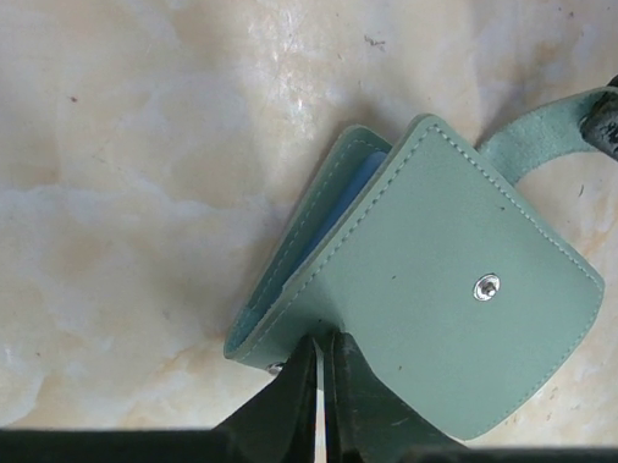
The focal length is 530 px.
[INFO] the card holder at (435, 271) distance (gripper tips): 1.4 inches
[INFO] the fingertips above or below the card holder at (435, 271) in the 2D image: below
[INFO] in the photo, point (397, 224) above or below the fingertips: above
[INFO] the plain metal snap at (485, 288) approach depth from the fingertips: 0.6 inches
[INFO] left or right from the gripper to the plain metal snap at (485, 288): right
